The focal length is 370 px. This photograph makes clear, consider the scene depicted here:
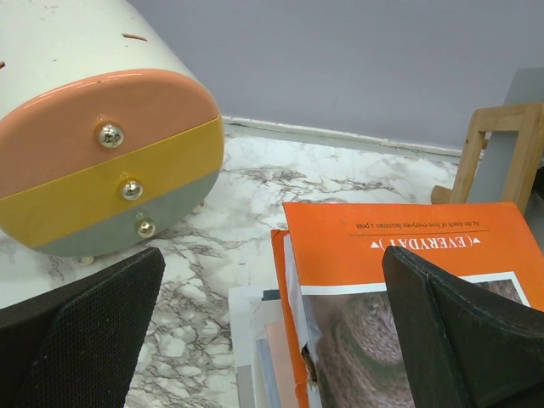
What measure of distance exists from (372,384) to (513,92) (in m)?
0.409

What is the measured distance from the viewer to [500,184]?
1.333 ft

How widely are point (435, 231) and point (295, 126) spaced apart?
43.9 cm

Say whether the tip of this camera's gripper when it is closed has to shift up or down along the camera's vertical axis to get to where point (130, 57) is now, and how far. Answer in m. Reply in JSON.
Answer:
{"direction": "up", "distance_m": 0.144}

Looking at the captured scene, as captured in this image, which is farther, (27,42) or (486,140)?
(486,140)

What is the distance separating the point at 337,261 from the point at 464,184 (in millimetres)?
362

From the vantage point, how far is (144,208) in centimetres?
42.2

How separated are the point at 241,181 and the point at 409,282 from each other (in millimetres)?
461

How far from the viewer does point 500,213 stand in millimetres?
246

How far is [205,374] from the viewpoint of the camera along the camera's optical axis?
41.2 cm

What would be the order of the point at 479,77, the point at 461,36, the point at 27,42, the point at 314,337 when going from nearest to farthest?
the point at 314,337, the point at 27,42, the point at 461,36, the point at 479,77

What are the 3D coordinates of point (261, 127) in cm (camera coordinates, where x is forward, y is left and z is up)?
(63.3, 1.7, 13.1)

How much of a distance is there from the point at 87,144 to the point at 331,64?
36.3 centimetres

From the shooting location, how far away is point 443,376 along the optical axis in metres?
0.091

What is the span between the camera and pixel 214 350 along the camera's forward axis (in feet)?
1.399

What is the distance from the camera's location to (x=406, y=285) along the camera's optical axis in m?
0.119

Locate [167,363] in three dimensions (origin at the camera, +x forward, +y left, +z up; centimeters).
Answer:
(41.5, 11.7, -17.9)

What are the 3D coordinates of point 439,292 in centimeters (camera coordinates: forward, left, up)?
(9.3, -4.4, -2.3)

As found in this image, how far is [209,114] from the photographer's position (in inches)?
14.98

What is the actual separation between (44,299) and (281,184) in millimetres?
483

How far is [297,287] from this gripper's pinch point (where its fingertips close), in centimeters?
4.5

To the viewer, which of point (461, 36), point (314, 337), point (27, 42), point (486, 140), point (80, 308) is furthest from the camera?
point (461, 36)

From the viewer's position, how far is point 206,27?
0.512 m

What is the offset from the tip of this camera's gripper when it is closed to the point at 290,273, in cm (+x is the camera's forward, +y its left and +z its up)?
(5.0, -1.0, -1.7)

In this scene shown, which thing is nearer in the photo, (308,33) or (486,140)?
(486,140)

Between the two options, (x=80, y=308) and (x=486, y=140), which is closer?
(x=80, y=308)

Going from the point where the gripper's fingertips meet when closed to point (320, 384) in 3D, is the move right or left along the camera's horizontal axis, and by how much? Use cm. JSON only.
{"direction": "right", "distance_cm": 2.1}
